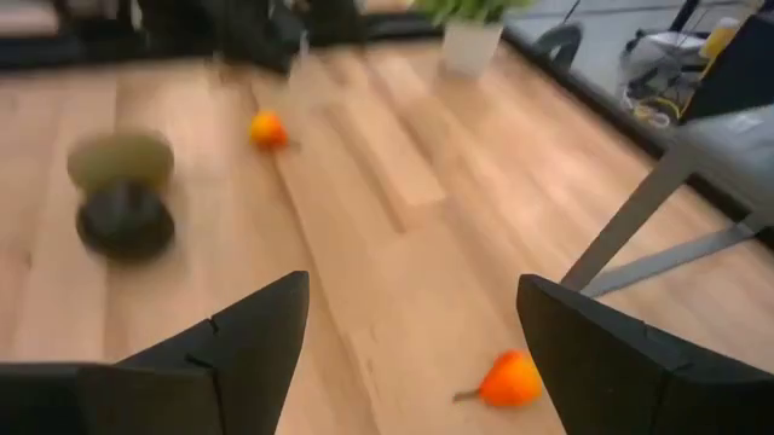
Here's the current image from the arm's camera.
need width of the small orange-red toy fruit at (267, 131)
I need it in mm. Around 31 millimetres, I'd say.
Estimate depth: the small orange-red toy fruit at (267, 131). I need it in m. About 0.364 metres.
